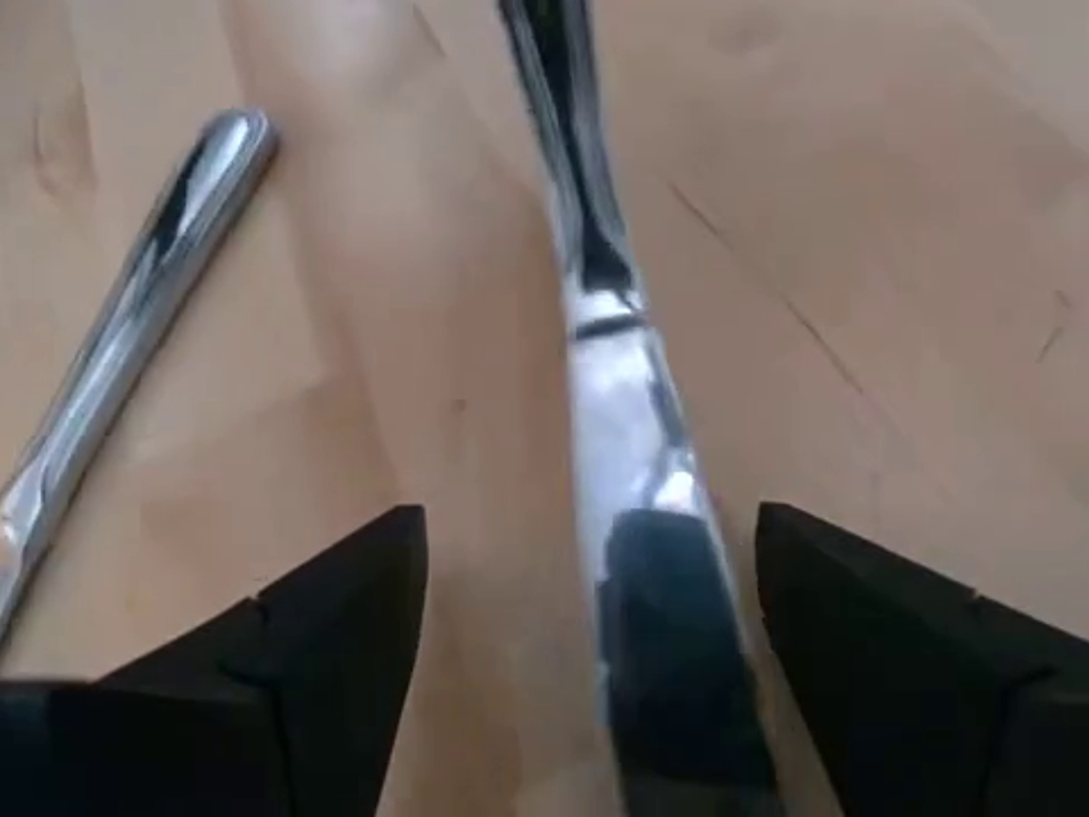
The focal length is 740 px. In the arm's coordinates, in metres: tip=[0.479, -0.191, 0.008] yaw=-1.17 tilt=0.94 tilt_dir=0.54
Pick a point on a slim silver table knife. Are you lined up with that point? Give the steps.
Slim silver table knife: at (212, 184)
Spot straight below the gripper: (602, 563)
Offset right in the picture: about -0.084 m
Offset up in the picture: about 0.094 m
Picture right, in the arm's axes = (cos(yaw), sin(yaw)) = (cos(-1.17), sin(-1.17)) = (0.390, -0.921)
Picture up, in the arm's axes = (-sin(yaw), cos(yaw)) = (0.921, 0.390)
Move = offset right * picture right + offset up * picture up = -0.084 * (0.390, -0.921) + 0.094 * (0.921, 0.390) = (0.054, 0.114) m
New position = tip + move = (0.479, -0.191) + (0.054, 0.114) = (0.533, -0.077) m
Distance to move = sqrt(0.054^2 + 0.114^2) = 0.126 m
Lined up (within 0.02 m)? 0.126 >= 0.02, so no
